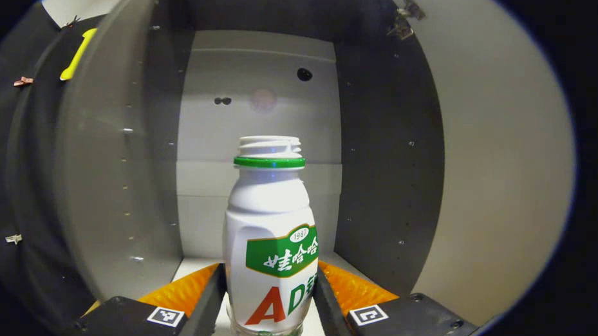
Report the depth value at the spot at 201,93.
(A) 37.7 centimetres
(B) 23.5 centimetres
(A)
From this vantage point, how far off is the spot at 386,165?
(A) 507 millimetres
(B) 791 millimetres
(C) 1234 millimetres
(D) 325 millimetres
(D)
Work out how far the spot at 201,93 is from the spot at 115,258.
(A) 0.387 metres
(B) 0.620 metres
(A)
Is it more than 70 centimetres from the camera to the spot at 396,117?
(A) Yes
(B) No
(B)
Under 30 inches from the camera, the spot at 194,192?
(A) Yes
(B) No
(A)
